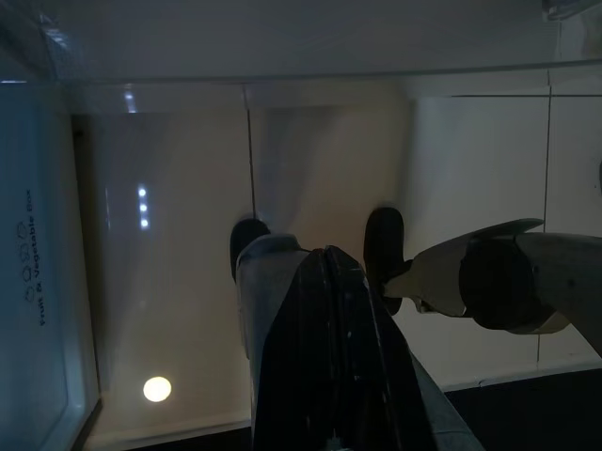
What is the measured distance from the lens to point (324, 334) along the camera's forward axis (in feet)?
0.244

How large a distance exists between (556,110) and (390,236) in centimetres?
40.9

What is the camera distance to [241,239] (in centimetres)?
60.2

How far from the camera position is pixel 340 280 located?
84mm

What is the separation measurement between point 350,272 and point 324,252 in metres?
0.016

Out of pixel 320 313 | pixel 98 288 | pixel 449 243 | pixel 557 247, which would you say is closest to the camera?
pixel 320 313

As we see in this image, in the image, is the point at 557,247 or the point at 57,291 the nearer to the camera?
the point at 557,247

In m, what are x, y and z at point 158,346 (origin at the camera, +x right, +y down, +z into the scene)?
(-0.240, 0.203, 0.629)

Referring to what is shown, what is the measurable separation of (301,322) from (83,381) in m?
0.571

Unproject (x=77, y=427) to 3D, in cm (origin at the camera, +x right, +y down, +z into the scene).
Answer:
(-29.5, 26.6, 49.0)

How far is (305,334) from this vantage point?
74 millimetres

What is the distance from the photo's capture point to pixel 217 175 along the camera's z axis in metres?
0.612

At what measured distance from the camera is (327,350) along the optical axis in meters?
0.072

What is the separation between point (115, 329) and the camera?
0.609m

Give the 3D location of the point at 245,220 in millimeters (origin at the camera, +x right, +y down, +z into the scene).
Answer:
(-93, -9, 623)

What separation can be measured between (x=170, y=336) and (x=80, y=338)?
150mm

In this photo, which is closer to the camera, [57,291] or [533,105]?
[57,291]

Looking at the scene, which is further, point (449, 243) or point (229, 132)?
point (229, 132)

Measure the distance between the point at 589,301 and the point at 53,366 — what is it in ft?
1.823

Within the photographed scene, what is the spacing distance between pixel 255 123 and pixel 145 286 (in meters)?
0.320

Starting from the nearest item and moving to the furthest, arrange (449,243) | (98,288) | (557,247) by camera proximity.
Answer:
1. (557,247)
2. (449,243)
3. (98,288)

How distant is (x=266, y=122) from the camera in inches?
24.30

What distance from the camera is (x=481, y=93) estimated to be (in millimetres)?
673
